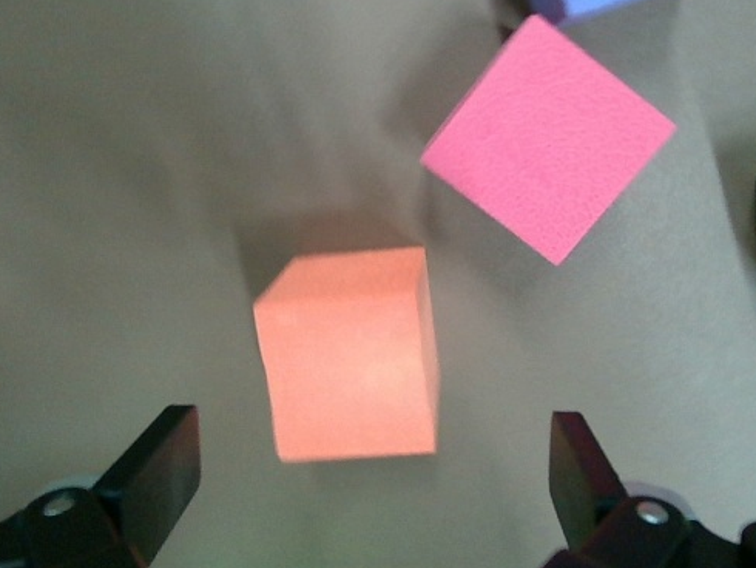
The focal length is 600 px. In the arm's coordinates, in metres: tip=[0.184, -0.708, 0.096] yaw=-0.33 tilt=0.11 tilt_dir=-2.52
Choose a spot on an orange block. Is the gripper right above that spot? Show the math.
Orange block: pixel (344, 320)
Where the gripper would land: (389, 382)
Gap right in the image ≈ -0.015 m
Gap up in the image ≈ 0.021 m
Image right, in the arm's axes = (cos(yaw), sin(yaw)) = (cos(-0.33), sin(-0.33)) = (0.946, -0.324)
Image up, in the arm's axes = (-sin(yaw), cos(yaw)) = (0.324, 0.946)
Move = gap right × image right + gap up × image up = -0.015 × (0.946, -0.324) + 0.021 × (0.324, 0.946) = (-0.007, 0.025) m
Goal = tip + move = (0.184, -0.708) + (-0.007, 0.025) = (0.177, -0.683) m
Length of the move = √((-0.007)² + 0.025²) = 0.026 m
Lined up (within 0.02 m)? 0.026 ≥ 0.02, so no
